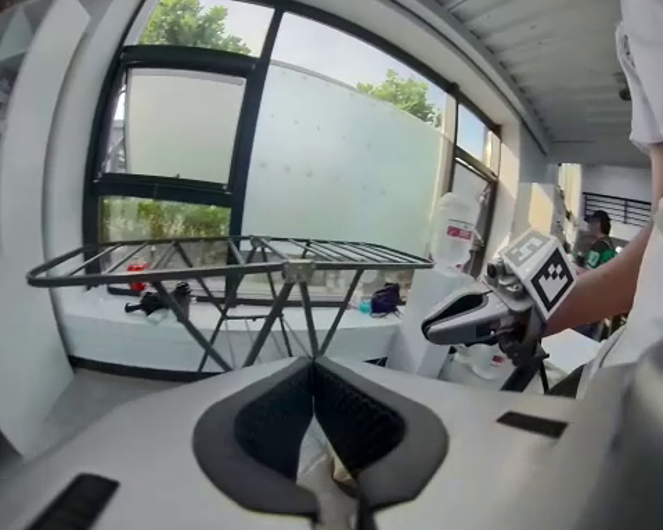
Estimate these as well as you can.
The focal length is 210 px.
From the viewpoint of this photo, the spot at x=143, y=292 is 96.3 centimetres away.
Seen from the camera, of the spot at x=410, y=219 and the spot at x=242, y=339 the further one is the spot at x=410, y=219.
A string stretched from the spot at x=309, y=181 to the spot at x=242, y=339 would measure 104.7 centimetres.
